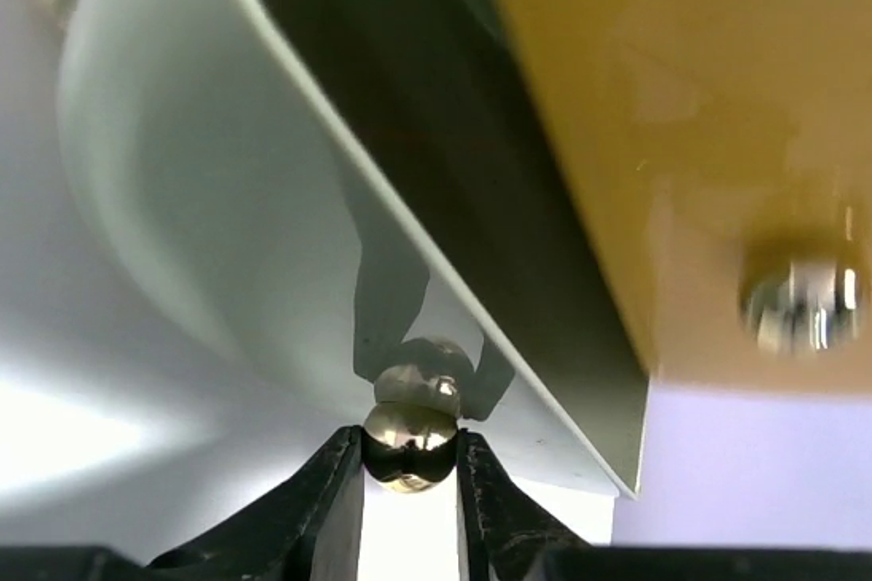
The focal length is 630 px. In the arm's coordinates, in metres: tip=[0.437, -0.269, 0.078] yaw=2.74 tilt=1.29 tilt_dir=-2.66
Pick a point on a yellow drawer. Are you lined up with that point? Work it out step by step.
Yellow drawer: pixel (700, 159)
Going straight down, the gripper lands at: (229, 429)
Error right in the image: about -0.011 m (as if seen from straight overhead; perspective puts the point's pixel right of the landing spot)
Error up in the image: about 0.056 m
Image right, in the arm's axes = (cos(yaw), sin(yaw)) = (cos(2.74), sin(2.74)) = (-0.920, 0.391)
Image up, in the arm's axes = (-sin(yaw), cos(yaw)) = (-0.391, -0.920)
Move = error right * image right + error up * image up = -0.011 * (-0.920, 0.391) + 0.056 * (-0.391, -0.920) = (-0.012, -0.056) m
Target = tip + move = (0.437, -0.269) + (-0.012, -0.056) = (0.425, -0.325) m
Length of the move = sqrt((-0.012)^2 + (-0.056)^2) = 0.057 m
Lined up (within 0.02 m)? 0.057 >= 0.02, so no
